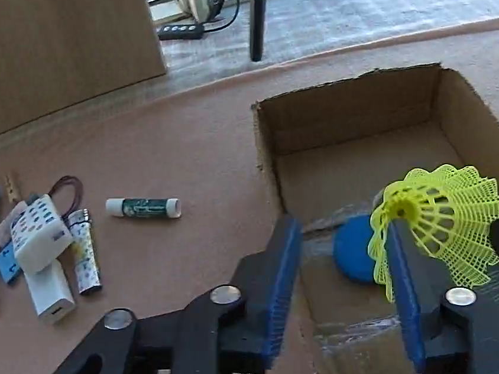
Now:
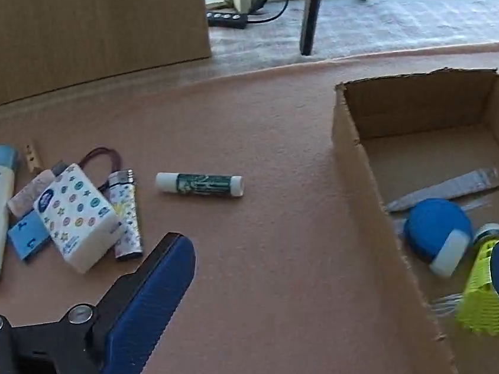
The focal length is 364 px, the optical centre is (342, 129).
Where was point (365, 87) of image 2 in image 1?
[287, 100]
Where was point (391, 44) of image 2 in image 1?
[347, 38]
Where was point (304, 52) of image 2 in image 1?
[254, 59]
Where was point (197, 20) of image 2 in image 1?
[147, 40]
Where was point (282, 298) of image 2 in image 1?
hidden
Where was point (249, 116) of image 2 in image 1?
[193, 133]
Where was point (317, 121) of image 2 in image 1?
hidden
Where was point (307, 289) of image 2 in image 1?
hidden
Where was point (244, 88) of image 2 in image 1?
[192, 104]
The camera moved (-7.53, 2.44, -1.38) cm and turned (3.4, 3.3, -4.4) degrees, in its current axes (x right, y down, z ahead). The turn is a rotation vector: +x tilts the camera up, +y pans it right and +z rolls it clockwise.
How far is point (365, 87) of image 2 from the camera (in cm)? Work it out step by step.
Match in image 1: (287, 100)
Lens distortion: small
With the camera's turn undone = (287, 100) rotated by (-3.4, -3.3, 4.4) degrees = (267, 116)
Shift in x = 267 - 365 = -98 px
Pixels from centre = 267 - 342 = -75 px
Depth = (focal length * move right - pixels from centre * move ahead) / shift = (364 * (-7.53) - (-75) * (-1.38)) / (-98) = (-2740.92 - 103.5) / (-98) = -2844.42 / (-98) = 29.0 cm
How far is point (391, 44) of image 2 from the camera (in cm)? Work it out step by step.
Match in image 1: (347, 38)
Lens distortion: small
With the camera's turn undone = (347, 38) rotated by (-3.4, -3.3, 4.4) degrees = (332, 60)
Shift in x = 332 - 391 = -59 px
Pixels from centre = 332 - 342 = -10 px
Depth = (focal length * move right - pixels from centre * move ahead) / shift = (364 * (-7.53) - (-10) * (-1.38)) / (-59) = (-2740.92 - 13.8) / (-59) = -2754.72 / (-59) = 46.7 cm
